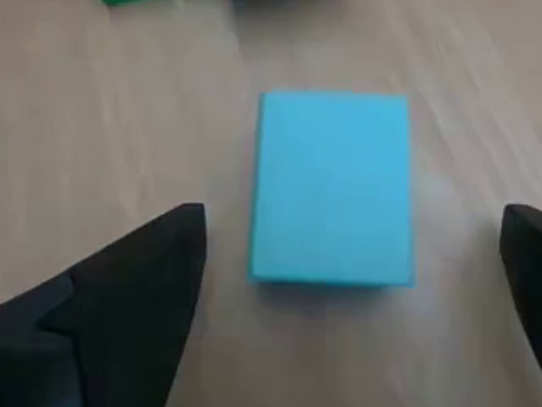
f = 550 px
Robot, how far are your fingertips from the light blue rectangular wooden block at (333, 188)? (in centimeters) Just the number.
1.2
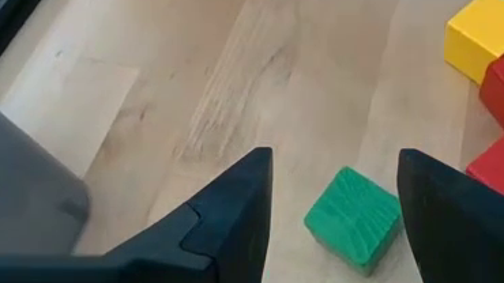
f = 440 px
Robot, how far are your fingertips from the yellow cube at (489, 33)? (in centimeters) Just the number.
13.1
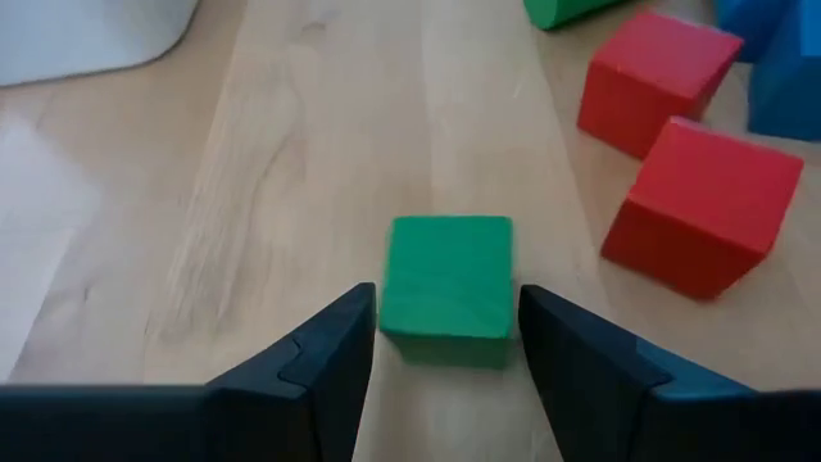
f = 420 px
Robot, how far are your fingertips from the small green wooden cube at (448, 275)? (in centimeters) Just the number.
1.9
